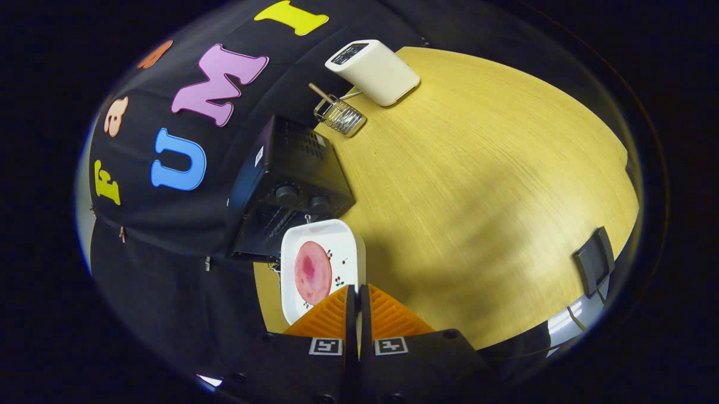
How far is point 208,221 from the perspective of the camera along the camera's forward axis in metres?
0.835

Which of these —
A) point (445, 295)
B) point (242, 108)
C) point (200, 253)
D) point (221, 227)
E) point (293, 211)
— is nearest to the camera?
point (445, 295)

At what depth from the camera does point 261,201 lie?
28.9 cm

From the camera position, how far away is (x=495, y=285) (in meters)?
0.175

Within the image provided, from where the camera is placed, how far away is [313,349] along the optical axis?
56 mm

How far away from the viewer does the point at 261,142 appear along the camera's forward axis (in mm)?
328

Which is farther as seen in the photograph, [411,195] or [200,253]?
[200,253]

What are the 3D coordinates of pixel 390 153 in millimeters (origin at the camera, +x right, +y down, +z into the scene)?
(60, -106, 357)

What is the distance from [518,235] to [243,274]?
3.775 feet

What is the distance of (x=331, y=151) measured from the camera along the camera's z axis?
0.442 metres

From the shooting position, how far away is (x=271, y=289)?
0.548 metres

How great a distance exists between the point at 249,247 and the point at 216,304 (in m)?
0.686

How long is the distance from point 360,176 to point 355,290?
0.299 metres

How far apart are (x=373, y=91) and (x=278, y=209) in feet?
1.061

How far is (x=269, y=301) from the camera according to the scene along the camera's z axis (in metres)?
0.552

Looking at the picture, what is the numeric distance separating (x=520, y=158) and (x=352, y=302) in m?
0.278

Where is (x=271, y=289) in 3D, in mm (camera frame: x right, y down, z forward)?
(-304, 340, 552)

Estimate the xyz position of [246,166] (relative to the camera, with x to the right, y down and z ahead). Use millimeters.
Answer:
(-243, -89, 362)

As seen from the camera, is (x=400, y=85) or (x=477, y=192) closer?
(x=477, y=192)

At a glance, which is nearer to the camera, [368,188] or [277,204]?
[277,204]

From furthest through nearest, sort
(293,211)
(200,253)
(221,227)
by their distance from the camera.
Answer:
(221,227)
(200,253)
(293,211)

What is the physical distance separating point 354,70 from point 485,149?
10.90 inches

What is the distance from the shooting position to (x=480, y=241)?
208 millimetres
